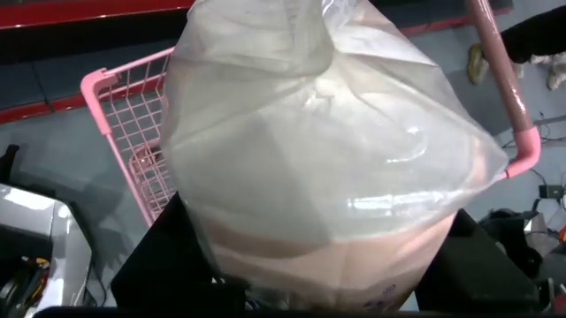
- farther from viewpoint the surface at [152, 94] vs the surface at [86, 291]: surface at [152, 94]
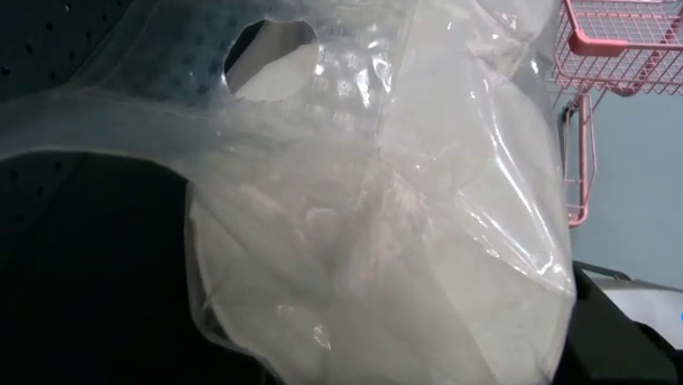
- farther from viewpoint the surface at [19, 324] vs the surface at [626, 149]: surface at [626, 149]
